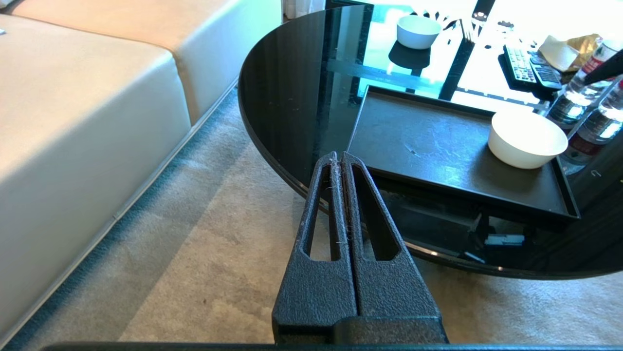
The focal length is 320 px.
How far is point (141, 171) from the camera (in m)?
0.830
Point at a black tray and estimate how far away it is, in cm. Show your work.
Position in the image: (418, 139)
Opposite edges: (357, 121), (567, 182)
Size in pixels = √((567 - 357)² + (182 - 121)²) = 219 px
Real size ≈ 35.6 cm
Depth = focal length × real size / size in pixels = 320 × 35.6 / 219 = 52.0 cm
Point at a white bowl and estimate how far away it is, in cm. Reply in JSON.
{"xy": [528, 142], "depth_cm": 55.0}
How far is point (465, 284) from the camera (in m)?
0.859
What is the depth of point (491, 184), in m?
0.504
